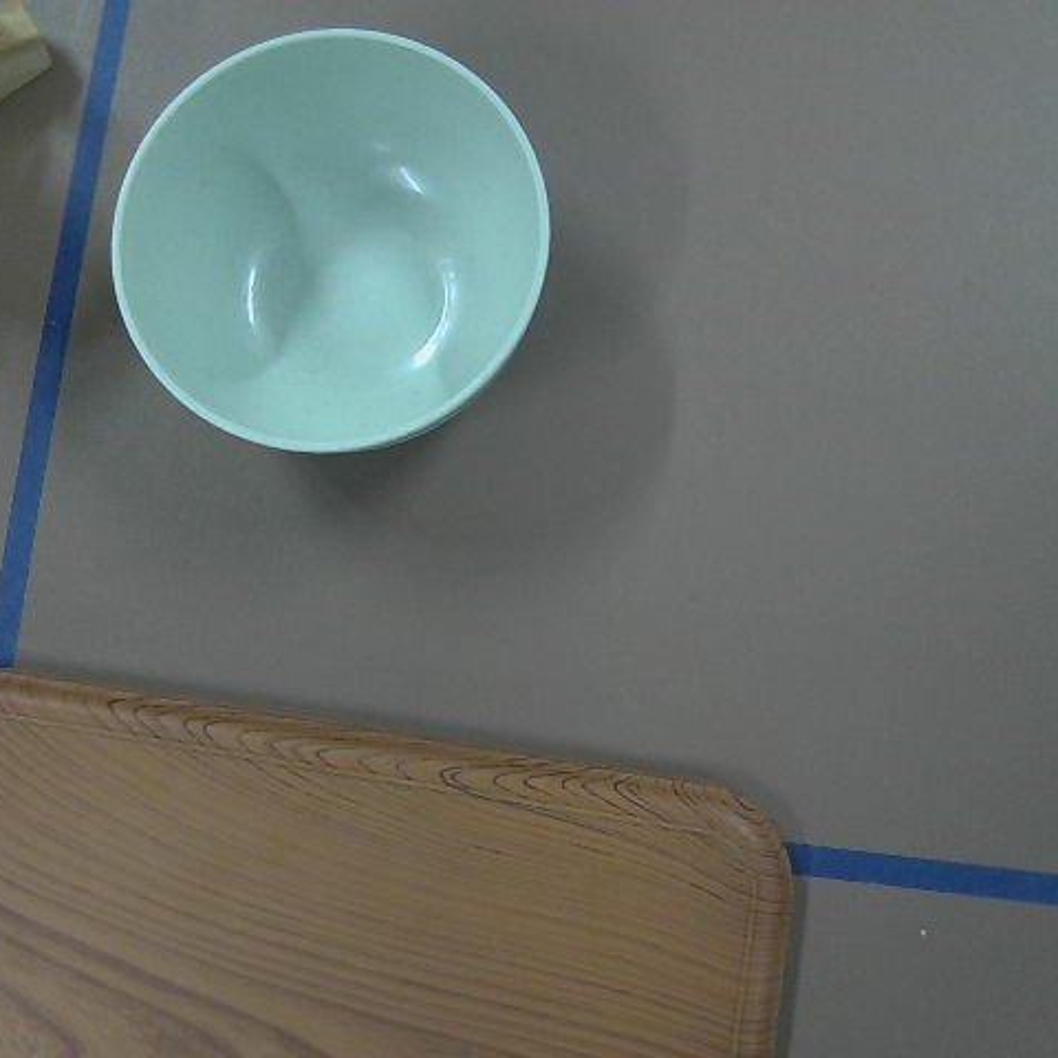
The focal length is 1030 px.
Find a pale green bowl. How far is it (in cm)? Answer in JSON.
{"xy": [329, 236], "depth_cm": 36.3}
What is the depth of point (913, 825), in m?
0.33
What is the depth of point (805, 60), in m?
0.38
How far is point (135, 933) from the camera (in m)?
0.33
